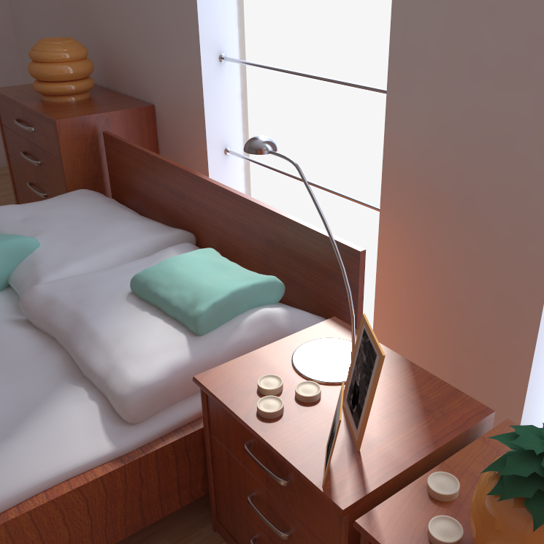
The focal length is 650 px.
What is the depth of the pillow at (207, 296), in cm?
163.8
